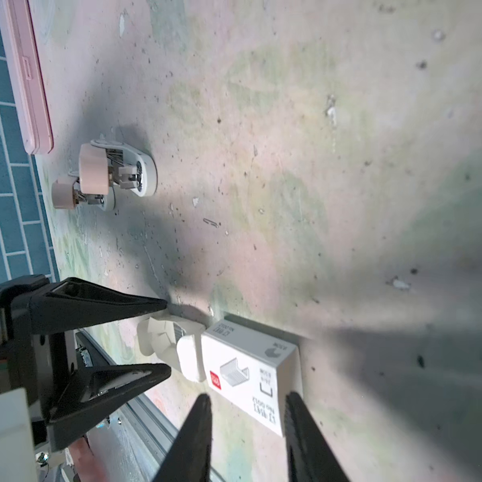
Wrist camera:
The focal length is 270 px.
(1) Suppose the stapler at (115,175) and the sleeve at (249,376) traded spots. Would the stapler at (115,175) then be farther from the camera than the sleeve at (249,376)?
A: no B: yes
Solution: A
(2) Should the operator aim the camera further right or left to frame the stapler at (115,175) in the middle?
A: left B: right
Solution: A
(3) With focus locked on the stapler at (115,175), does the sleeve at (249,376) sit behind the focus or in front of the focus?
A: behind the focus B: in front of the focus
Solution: B
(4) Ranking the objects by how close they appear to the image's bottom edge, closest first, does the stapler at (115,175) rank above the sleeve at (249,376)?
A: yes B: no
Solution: B
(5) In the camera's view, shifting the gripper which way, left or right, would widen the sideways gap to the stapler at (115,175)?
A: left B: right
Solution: B
